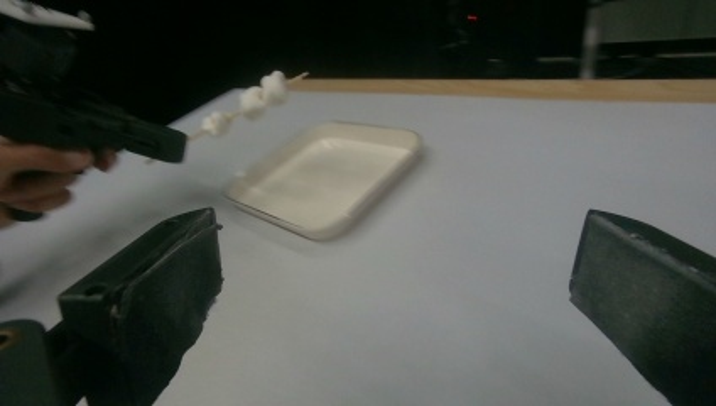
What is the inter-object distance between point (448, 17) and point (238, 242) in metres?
1.70

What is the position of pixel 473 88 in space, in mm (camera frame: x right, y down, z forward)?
(154, -151, 485)

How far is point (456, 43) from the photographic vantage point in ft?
5.70

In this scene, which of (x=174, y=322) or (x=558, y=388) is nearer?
(x=174, y=322)

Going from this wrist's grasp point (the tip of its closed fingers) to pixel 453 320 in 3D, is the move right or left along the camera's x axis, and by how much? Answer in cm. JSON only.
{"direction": "right", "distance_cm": 4.4}

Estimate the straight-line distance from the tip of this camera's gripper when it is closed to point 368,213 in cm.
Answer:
18.0

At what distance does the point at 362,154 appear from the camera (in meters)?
0.37

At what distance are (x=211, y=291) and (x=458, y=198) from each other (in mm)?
226

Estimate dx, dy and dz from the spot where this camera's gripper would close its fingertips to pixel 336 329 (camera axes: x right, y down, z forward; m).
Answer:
(-0.021, 0.067, 0.101)

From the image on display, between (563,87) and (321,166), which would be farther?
(563,87)

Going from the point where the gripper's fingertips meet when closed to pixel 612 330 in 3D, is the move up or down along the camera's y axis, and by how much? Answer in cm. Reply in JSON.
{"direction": "down", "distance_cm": 2.1}

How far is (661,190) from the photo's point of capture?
23.5 cm

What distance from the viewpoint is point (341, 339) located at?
207 mm

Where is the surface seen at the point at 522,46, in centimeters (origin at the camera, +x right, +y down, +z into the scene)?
(74.4, -70.2, 164.2)

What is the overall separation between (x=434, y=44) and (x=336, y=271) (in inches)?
64.63

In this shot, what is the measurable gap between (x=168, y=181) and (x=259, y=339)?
0.29m

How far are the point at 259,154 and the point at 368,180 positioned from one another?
170 millimetres

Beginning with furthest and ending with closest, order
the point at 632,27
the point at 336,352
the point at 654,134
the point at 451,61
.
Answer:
the point at 451,61 → the point at 632,27 → the point at 654,134 → the point at 336,352

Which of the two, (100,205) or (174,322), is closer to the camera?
(174,322)

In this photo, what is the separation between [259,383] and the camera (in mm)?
198

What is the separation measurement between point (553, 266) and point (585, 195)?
0.07 metres

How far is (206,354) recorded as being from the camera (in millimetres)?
222

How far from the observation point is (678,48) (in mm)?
1521

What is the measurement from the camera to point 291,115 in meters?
0.51

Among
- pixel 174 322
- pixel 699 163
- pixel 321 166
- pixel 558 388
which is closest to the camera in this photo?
pixel 174 322

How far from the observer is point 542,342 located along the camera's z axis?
178 mm

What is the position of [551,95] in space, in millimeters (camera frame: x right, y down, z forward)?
(222, -122, 417)
